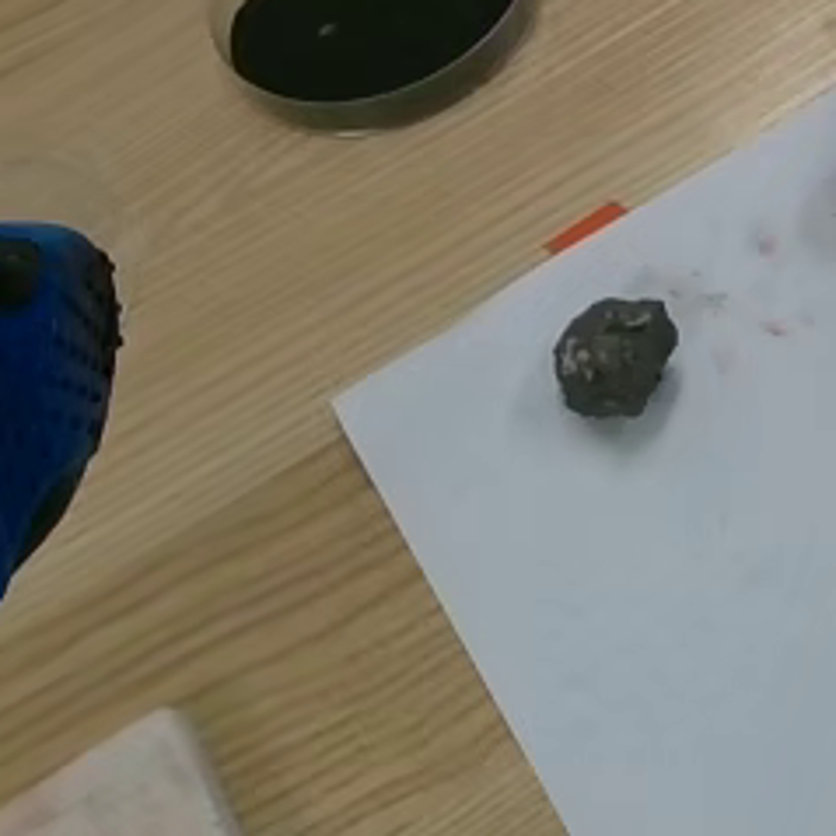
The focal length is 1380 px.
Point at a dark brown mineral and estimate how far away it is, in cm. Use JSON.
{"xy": [617, 348], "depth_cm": 28.1}
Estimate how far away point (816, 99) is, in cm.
32.2
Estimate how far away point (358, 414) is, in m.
0.303
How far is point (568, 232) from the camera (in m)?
0.318
